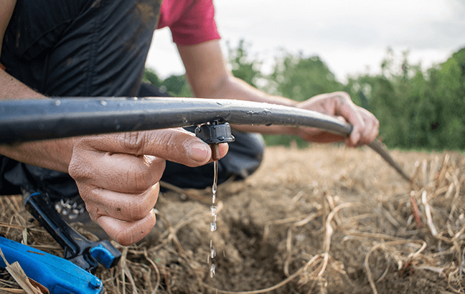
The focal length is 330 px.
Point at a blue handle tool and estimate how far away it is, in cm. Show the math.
Pixel: (72, 236)
Endpoints: (26, 198), (109, 267)
Span in pixels = sqrt((109 - 26)^2 + (267 - 198)^2) = 108 px
True span: about 9.0 cm
Distance = focal length * true span / span in pixels = 330 * 9.0 / 108 = 27.5 cm
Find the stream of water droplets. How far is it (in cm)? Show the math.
Pixel: (214, 215)
Endpoints: (212, 277), (216, 160)
Span in pixels = sqrt((216 - 212)^2 + (277 - 160)^2) = 117 px
True span: about 8.4 cm
Distance = focal length * true span / span in pixels = 330 * 8.4 / 117 = 23.7 cm
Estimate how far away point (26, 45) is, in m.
0.298
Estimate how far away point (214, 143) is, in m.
0.207
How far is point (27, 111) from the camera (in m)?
0.150
